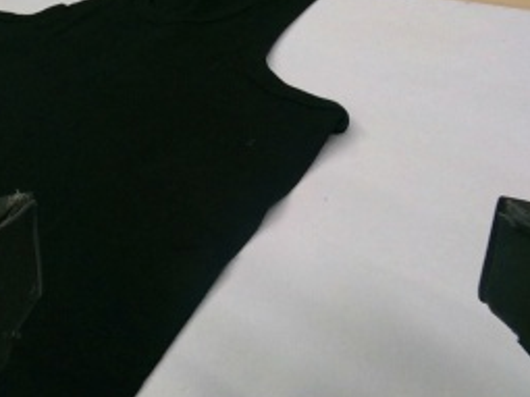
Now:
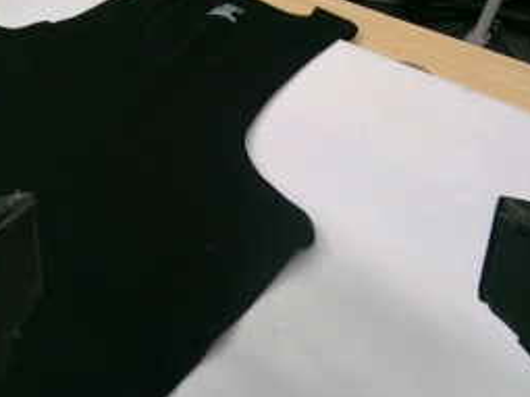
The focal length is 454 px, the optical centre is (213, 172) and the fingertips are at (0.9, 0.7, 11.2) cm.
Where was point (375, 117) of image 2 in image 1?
[385, 31]
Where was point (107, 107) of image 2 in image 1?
[129, 56]
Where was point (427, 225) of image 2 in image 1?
[451, 102]
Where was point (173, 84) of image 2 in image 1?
[189, 32]
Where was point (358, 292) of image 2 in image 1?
[400, 157]
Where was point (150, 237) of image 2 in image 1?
[190, 142]
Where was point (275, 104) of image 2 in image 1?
[290, 34]
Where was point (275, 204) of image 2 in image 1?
[305, 100]
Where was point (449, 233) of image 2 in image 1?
[474, 105]
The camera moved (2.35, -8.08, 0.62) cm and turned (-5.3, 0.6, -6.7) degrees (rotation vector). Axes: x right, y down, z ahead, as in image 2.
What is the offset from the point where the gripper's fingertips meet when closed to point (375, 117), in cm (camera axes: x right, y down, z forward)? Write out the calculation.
Same point in image 1: (385, 31)
Lens distortion: small
Without the rotation = (385, 31) rotated by (5.3, -0.6, 6.7) degrees = (403, 6)
Parallax in y = 6 − 117 = -111 px
Pixels from centre = 6 − 172 = -166 px
Depth = (focal length × move down − pixels from centre × move ahead) / parallax = (454 × (-8.08) − (-166) × 0.62) / (-111) = (-3668.32 − (-102.92)) / (-111) = -3565.4 / (-111) = 32.1 cm
Right of the camera = (x − centre x) × depth / focal length = (375 − 213) × 32.1 / 454 = 11.5 cm
Down from the camera = (y − centre y) × depth / focal length = (117 − 172) × 32.1 / 454 = -3.9 cm
Offset = (right, down, depth) − fingertips = (11.5, -3.9, 32.1) − (0.9, 0.7, 11.2) = (10.6, -4.6, 20.9) cm
Would the fingertips close on that exact spot? no
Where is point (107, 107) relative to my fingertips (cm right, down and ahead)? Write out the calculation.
Same point in image 1: (129, 56)
Lens distortion: small
Without the rotation = (129, 56) rotated by (5.3, -0.6, 6.7) degrees = (139, 0)
Parallax in y = 0 − 107 = -107 px
Pixels from centre = 0 − 172 = -172 px
Depth = (focal length × move down − pixels from centre × move ahead) / parallax = (454 × (-8.08) − (-172) × 0.62) / (-107) = (-3668.32 − (-106.64)) / (-107) = -3561.68 / (-107) = 33.3 cm
Right of the camera = (x − centre x) × depth / focal length = (107 − 213) × 33.3 / 454 = -7.8 cm
Down from the camera = (y − centre y) × depth / focal length = (107 − 172) × 33.3 / 454 = -4.8 cm
Offset = (right, down, depth) − fingertips = (-7.8, -4.8, 33.3) − (0.9, 0.7, 11.2) = (-8.7, -5.5, 22.1) cm
Would the fingertips close on that exact spot? no
